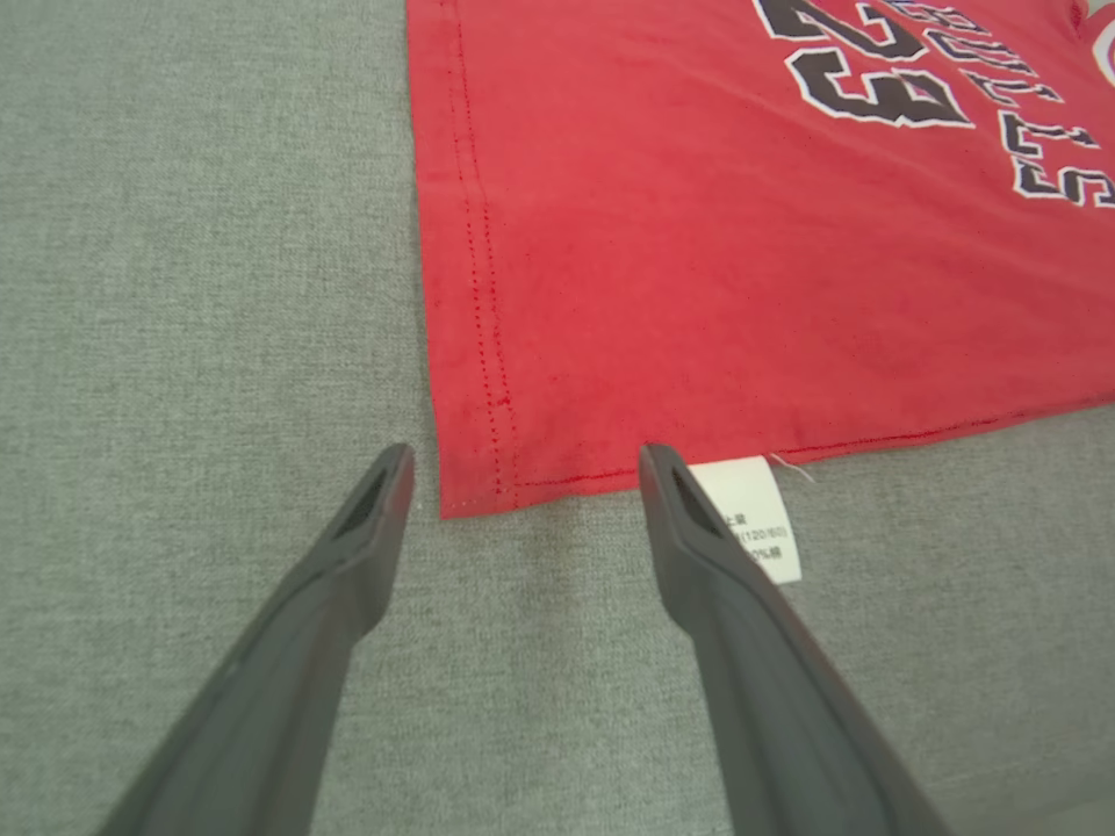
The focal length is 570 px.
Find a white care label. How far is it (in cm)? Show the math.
Position in the image: (761, 528)
Opposite edges: (725, 461), (802, 572)
Apparent size = sqrt((802 - 725)^2 + (572 - 461)^2) = 135 px
Physical size: about 3.3 cm
Distance from the camera = focal length * physical size / apparent size = 570 * 3.3 / 135 = 13.9 cm
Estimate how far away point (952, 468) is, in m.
0.155
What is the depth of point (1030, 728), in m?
0.144
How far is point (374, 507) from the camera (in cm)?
9.0
